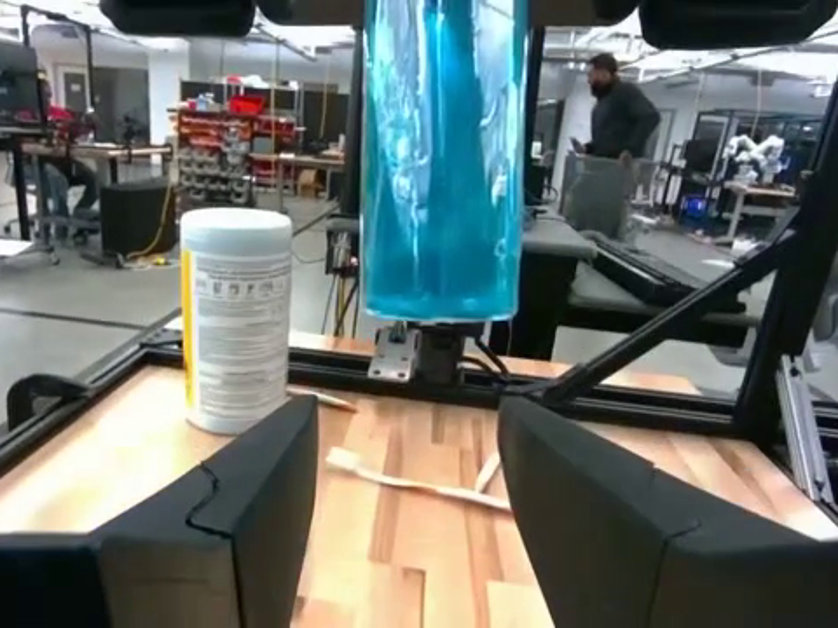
Q1. What is the current distance between the fingertips and the hanging tube?
A. 3.5 cm
B. 9.4 cm
C. 15.2 cm
D. 5.7 cm
A1. D. 5.7 cm

